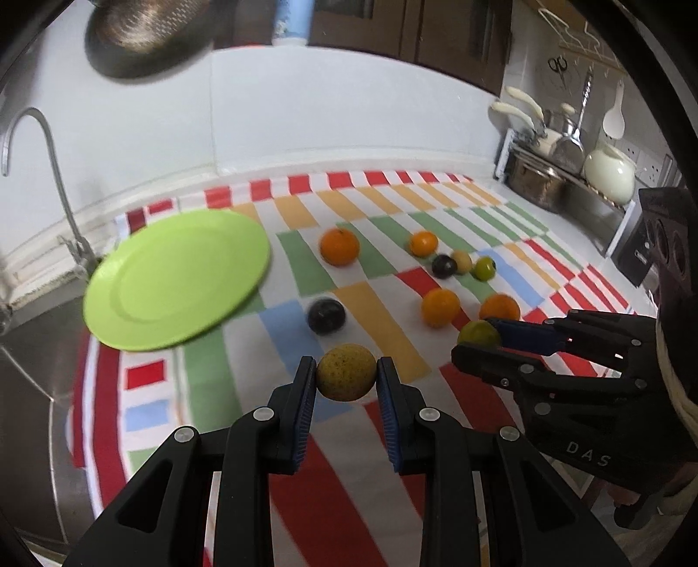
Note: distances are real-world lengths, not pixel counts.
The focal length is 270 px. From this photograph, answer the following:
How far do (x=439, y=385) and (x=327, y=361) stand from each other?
11.2 centimetres

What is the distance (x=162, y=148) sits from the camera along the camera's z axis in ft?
0.92

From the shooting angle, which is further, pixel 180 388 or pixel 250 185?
pixel 250 185

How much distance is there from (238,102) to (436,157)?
1.410ft

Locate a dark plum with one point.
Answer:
(326, 315)

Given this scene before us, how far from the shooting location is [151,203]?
312 millimetres

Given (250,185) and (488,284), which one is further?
(250,185)

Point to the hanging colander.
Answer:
[144,34]

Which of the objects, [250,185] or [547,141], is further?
[547,141]

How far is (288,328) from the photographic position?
212 millimetres

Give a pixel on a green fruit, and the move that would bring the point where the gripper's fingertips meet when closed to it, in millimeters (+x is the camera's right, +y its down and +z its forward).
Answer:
(478, 334), offset (82, -11, 19)

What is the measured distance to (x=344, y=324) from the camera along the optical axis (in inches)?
8.39

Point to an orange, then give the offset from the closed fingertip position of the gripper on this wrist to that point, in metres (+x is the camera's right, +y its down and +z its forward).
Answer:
(500,309), offset (0.133, -0.024, 0.073)

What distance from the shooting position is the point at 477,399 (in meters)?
0.18

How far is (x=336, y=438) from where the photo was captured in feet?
0.50

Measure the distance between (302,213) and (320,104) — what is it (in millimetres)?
199

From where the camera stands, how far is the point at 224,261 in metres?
0.26

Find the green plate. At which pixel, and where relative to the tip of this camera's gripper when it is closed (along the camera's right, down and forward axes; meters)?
(176, 279), offset (-0.173, -0.052, 0.104)

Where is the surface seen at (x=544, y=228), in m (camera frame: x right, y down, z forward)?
(0.404, -0.138, 0.422)

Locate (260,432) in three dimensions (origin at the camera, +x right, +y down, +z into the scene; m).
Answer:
(-0.026, 0.041, 0.070)

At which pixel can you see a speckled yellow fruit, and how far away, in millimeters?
(346, 372), 110 millimeters

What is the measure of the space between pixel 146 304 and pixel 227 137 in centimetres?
27.5

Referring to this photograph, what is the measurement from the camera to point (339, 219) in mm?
348
